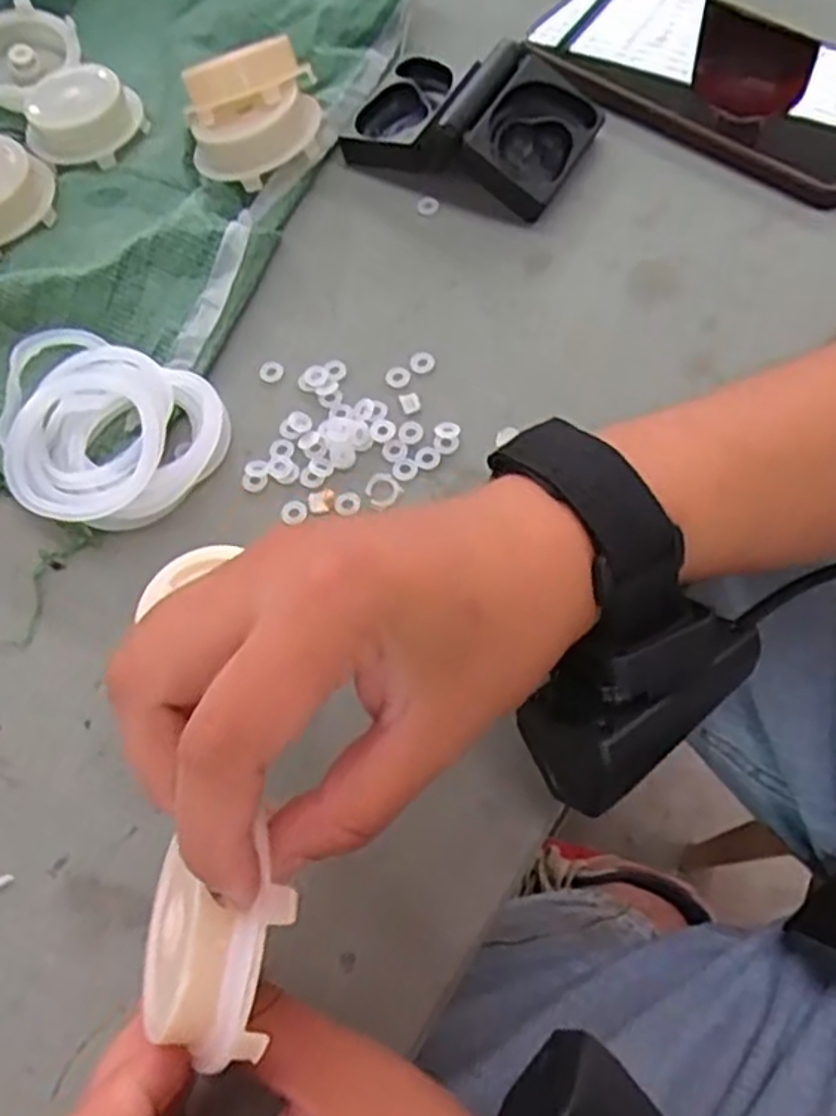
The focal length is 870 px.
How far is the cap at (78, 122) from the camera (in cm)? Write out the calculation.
Edge pixels: (23, 115), (145, 115)
True span ≈ 5.5 cm
Apparent span = 145 − 23 = 122 px
Distance = focal length × true span / apparent span = 870 × 5.5 / 122 = 39.2 cm
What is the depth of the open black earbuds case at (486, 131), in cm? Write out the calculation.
Edge pixels: (372, 96), (578, 162)
True span ≈ 9.2 cm
Apparent span = √((578 − 372)² + (162 − 96)²) = 216 px
Distance = focal length × true span / apparent span = 870 × 9.2 / 216 = 37.1 cm
